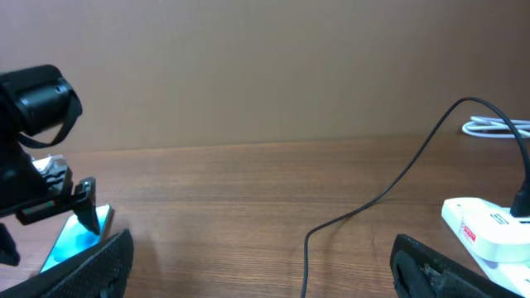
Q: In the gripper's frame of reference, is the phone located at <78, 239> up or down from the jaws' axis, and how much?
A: 212 millimetres down.
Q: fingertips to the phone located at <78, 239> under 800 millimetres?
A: Yes.
